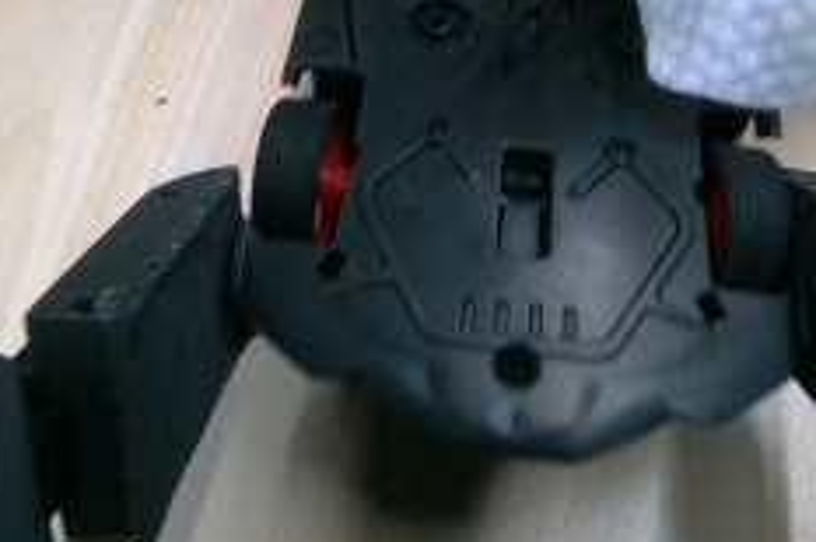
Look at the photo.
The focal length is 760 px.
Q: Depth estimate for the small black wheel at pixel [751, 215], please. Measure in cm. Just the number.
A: 8.1
